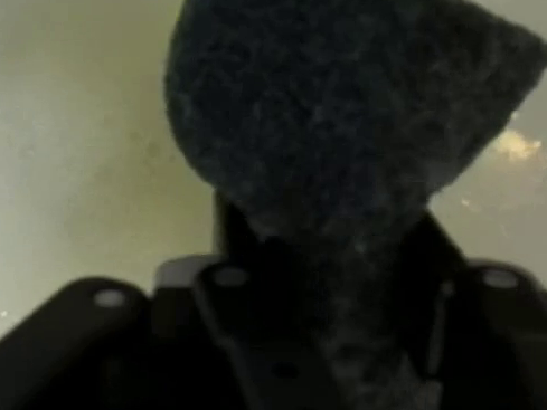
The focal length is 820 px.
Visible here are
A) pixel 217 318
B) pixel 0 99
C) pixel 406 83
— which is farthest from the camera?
pixel 0 99

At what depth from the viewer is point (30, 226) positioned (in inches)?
8.42

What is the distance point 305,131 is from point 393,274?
32 millimetres

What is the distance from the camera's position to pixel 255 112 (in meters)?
0.145

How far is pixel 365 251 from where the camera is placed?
5.86 inches

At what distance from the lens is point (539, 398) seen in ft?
0.321

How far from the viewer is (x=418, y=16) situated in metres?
0.139

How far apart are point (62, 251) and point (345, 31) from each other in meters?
0.112

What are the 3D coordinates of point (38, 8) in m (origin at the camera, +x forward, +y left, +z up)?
(0.197, 0.058, 0.049)

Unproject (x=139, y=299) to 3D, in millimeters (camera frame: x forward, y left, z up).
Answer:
(120, 20, -14)

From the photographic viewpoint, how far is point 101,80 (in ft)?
0.675

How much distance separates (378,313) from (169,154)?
85 millimetres

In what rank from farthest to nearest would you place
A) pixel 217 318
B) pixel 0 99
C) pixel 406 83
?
pixel 0 99 → pixel 406 83 → pixel 217 318

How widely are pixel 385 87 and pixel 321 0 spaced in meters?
0.018

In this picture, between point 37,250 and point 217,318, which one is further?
point 37,250

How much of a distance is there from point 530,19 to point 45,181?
0.442 feet

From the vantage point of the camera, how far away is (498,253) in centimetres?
24.3

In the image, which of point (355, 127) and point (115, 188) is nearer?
point (355, 127)

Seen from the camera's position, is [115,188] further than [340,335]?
Yes

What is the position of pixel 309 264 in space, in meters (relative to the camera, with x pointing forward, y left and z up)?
(0.148, -0.006, -0.010)

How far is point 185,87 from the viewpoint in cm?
14.9

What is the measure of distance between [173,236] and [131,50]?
0.052 m

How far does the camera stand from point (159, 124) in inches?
8.37
